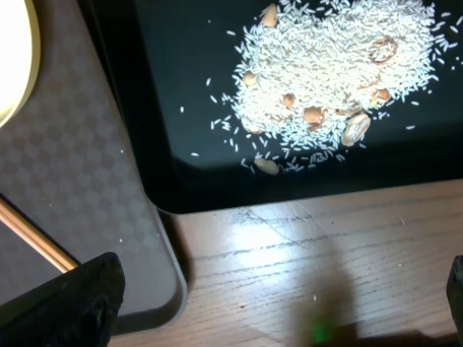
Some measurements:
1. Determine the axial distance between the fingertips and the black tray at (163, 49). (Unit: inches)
7.5 in from the fingertips.
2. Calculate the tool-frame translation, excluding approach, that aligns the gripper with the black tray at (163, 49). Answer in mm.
Shift 90 mm to the left and 46 mm up.
